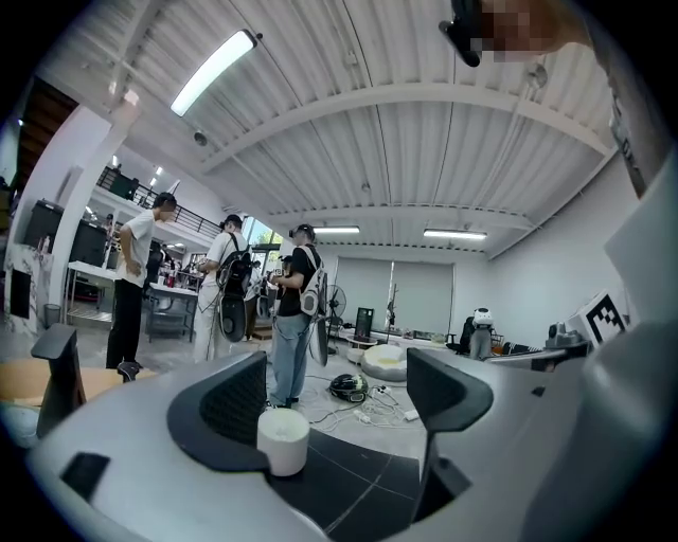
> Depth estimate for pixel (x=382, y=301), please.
4374 mm
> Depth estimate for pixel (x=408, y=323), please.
4061 mm
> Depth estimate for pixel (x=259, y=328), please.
3455 mm
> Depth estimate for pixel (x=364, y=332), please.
3750 mm
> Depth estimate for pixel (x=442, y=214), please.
2362 mm
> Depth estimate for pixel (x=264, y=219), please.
3494 mm
